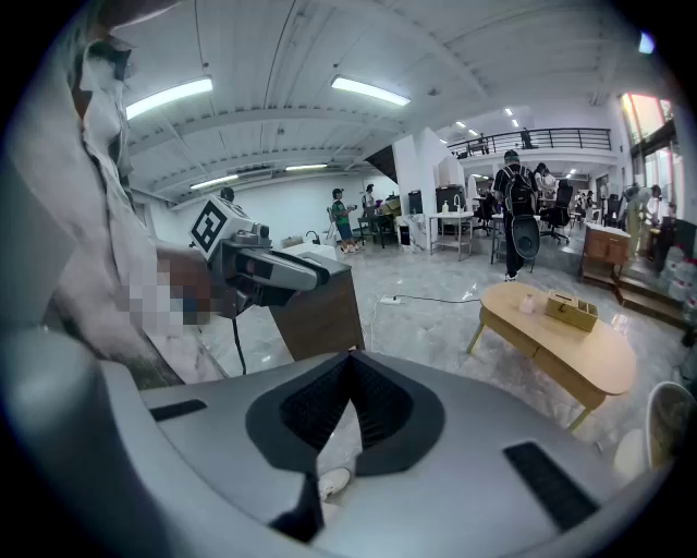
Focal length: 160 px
- Please identify which of point (222,143) and point (220,155) is nearest the camera. Format: JSON
- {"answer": "point (222,143)"}
- What's the depth of point (357,293) in this frame? I need it in centimeters. Format: JSON
- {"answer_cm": 239}
- Could you estimate how far point (278,280) is from the camera? I need it in centimeters. Format: JSON
- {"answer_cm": 18}
- Is distance camera to point (347,338) smaller than 220cm? Format: JSON
- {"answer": true}
- i need the depth for point (414,232)
I need it in centimeters. Format: JSON
- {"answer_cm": 357}
- Distance between point (357,293) and point (220,155) please
I need it in centimeters. Format: JSON
- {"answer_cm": 412}
- Please tell me the depth of point (257,329) as seen from the camera. I need it in centimeters. Format: JSON
- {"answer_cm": 190}
